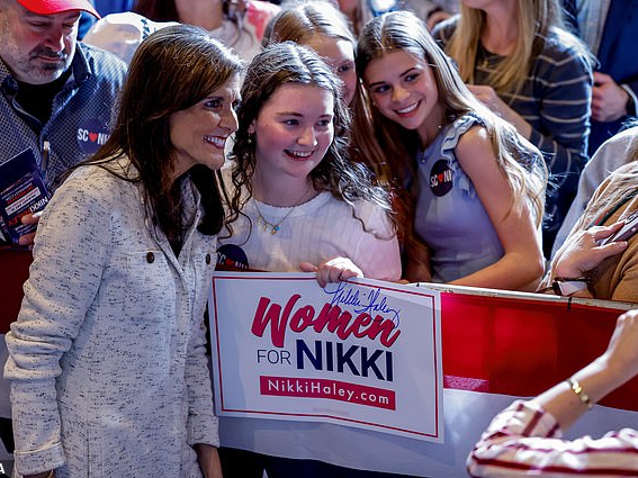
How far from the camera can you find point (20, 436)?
7.28ft

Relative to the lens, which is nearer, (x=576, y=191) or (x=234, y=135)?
(x=234, y=135)

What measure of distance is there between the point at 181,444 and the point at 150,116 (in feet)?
2.82

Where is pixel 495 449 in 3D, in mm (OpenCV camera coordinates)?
(313, 373, 1656)

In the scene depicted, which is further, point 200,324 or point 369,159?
point 369,159

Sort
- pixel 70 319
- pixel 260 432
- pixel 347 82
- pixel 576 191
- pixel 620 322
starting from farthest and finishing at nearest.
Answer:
pixel 576 191, pixel 347 82, pixel 260 432, pixel 70 319, pixel 620 322

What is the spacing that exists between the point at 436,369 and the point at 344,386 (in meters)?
0.26

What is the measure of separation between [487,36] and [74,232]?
2305 mm

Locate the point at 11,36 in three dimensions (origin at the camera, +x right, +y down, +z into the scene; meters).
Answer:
(-0.96, -0.63, 2.91)

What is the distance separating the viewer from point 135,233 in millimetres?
2258

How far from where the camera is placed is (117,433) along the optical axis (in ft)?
7.58

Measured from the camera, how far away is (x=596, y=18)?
4.09 metres

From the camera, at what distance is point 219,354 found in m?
2.64

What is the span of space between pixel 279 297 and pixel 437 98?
101cm

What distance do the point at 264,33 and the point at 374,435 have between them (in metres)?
1.68

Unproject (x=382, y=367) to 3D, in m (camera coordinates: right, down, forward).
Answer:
(0.17, 0.34, 2.50)

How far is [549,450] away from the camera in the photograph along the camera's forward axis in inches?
63.6

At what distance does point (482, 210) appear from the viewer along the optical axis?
3063 mm

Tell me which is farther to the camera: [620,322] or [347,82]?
[347,82]

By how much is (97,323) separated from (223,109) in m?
0.62

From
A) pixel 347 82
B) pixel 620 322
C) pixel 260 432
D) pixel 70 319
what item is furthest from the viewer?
pixel 347 82

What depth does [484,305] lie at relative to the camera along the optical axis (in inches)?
93.9

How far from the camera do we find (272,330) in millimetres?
2583
